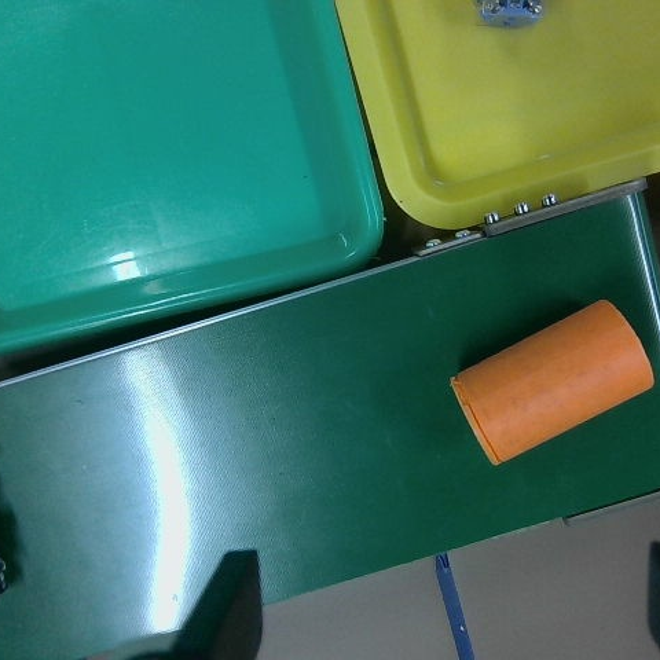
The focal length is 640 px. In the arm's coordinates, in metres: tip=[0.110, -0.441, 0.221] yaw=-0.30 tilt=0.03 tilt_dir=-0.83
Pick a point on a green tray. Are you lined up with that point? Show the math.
Green tray: at (294, 429)
Where the gripper would land: (418, 406)
Offset right in the image ≈ -0.062 m
Offset up in the image ≈ -0.010 m
Image right, in the arm's axes = (cos(yaw), sin(yaw)) = (cos(-0.30), sin(-0.30)) = (0.955, -0.296)
Image up, in the arm's axes = (-sin(yaw), cos(yaw)) = (0.296, 0.955)
Move = offset right × image right + offset up × image up = -0.062 × (0.955, -0.296) + (-0.010) × (0.296, 0.955) = (-0.062, 0.009) m
Target = tip + move = (0.110, -0.441) + (-0.062, 0.009) = (0.048, -0.432) m
Length of the move = √((-0.062)² + 0.009²) = 0.063 m
Lined up (within 0.02 m)? 0.063 ≥ 0.02, so no
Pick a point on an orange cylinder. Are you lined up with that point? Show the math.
Orange cylinder: at (585, 365)
Where the gripper would land: (418, 406)
Offset right in the image ≈ 0.075 m
Offset up in the image ≈ 0.023 m
Image right, in the arm's axes = (cos(yaw), sin(yaw)) = (cos(-0.30), sin(-0.30)) = (0.955, -0.296)
Image up, in the arm's axes = (-sin(yaw), cos(yaw)) = (0.296, 0.955)
Move = offset right × image right + offset up × image up = 0.075 × (0.955, -0.296) + 0.023 × (0.296, 0.955) = (0.078, 0.000) m
Target = tip + move = (0.110, -0.441) + (0.078, 0.000) = (0.188, -0.441) m
Length of the move = √(0.078² + 0.000²) = 0.078 m
Lined up (within 0.02 m)? 0.078 ≥ 0.02, so no
